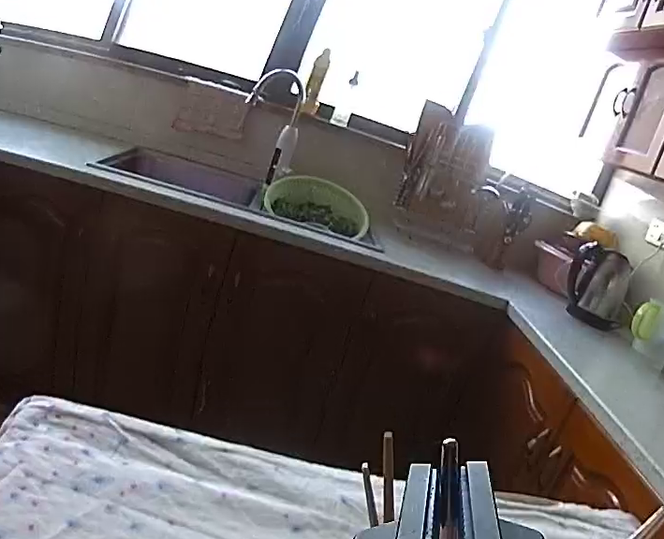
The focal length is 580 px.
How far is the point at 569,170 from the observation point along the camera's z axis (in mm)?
2134

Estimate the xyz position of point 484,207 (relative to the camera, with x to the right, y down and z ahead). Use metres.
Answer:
(0.482, -0.205, 1.804)

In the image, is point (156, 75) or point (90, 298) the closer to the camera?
point (90, 298)

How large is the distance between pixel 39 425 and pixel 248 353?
3.140ft

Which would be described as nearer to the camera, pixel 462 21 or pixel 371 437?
pixel 371 437

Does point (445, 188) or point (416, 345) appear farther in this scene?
point (445, 188)

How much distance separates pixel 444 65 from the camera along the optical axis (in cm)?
203.1

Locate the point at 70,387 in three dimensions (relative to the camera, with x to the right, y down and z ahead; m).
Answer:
(-0.746, 0.306, 1.487)

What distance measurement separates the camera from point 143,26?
1.951m

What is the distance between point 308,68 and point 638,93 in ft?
3.664

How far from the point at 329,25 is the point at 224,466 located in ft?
5.841

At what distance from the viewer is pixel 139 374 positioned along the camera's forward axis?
1486mm

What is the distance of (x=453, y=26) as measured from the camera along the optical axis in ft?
6.544

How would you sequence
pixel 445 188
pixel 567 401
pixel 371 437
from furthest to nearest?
pixel 445 188
pixel 371 437
pixel 567 401

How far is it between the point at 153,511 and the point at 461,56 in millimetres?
1952

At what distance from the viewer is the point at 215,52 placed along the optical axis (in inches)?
78.56

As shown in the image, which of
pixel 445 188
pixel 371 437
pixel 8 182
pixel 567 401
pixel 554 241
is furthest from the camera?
pixel 554 241

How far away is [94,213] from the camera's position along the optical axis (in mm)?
1355

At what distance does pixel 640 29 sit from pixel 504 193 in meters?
0.696

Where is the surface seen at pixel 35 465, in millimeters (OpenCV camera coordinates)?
(-289, 172, 475)

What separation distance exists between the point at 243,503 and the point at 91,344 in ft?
3.558

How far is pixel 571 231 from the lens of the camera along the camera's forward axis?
6.619ft

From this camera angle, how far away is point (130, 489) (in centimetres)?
49.2
